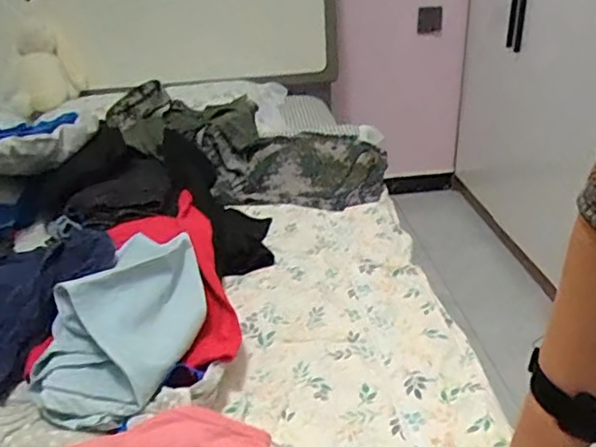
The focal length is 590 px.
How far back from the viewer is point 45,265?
2.754 feet

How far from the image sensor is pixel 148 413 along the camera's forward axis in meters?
0.696

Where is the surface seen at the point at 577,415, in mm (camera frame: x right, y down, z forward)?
(201, 138, 435)

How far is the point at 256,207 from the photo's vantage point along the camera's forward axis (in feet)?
4.109

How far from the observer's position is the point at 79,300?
0.738 m

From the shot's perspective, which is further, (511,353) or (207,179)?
(511,353)

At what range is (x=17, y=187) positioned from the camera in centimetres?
116.3

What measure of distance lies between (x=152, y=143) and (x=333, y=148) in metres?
0.418

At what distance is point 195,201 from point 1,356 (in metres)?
0.492

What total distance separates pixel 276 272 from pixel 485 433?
45.4cm

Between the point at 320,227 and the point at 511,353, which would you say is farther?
the point at 511,353

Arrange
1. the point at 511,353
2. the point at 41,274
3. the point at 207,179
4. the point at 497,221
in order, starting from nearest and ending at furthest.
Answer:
1. the point at 41,274
2. the point at 207,179
3. the point at 511,353
4. the point at 497,221

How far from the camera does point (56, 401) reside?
699 mm

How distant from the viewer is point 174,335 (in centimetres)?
79.0

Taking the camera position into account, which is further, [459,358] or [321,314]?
[321,314]

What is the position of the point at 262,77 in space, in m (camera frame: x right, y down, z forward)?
(-0.116, -0.483, 1.957)

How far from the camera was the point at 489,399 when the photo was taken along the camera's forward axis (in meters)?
0.761

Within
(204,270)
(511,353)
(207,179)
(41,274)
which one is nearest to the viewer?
(41,274)

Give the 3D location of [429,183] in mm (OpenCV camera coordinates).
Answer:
(501, -151, 2284)

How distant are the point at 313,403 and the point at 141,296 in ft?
0.886

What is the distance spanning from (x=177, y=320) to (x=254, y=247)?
0.308 meters

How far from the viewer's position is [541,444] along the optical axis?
1.543ft

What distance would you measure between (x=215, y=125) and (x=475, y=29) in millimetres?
1257
